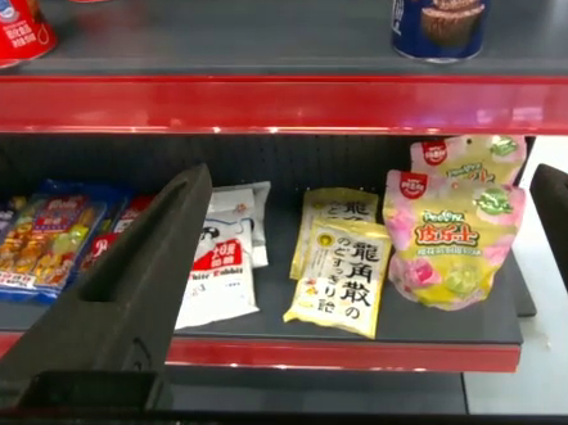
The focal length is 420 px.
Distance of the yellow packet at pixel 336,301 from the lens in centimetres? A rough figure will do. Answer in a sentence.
The yellow packet at pixel 336,301 has a depth from the camera of 61 cm.

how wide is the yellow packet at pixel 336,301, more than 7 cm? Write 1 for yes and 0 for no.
1

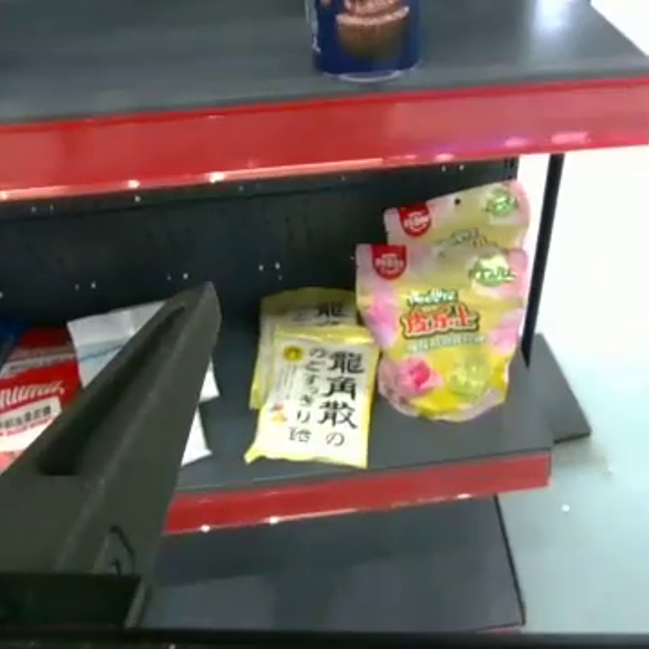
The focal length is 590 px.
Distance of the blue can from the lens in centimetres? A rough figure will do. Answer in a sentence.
The blue can has a depth from the camera of 32 cm.

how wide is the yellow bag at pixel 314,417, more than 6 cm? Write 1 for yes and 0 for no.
1

